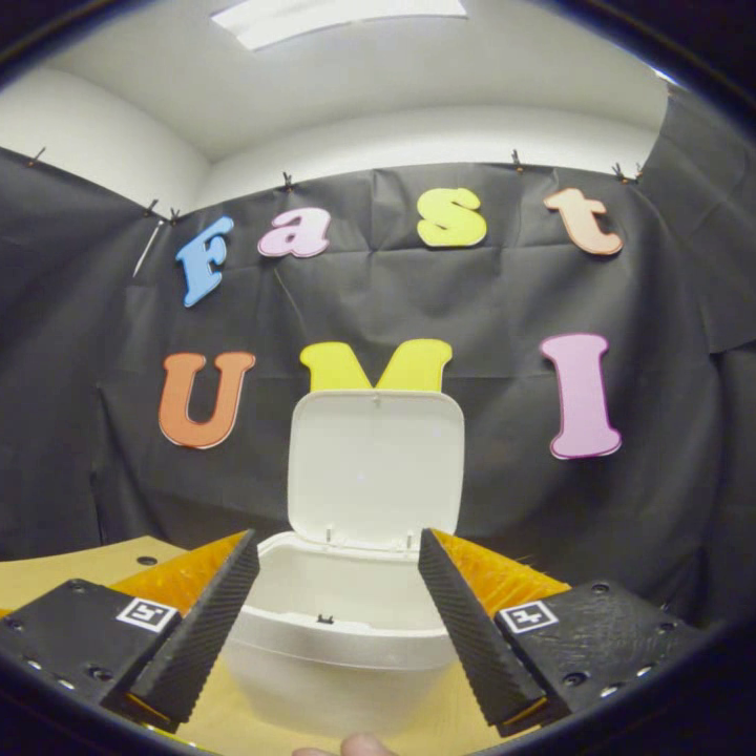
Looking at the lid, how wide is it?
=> 18.8 centimetres
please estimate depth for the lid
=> 34.8 centimetres
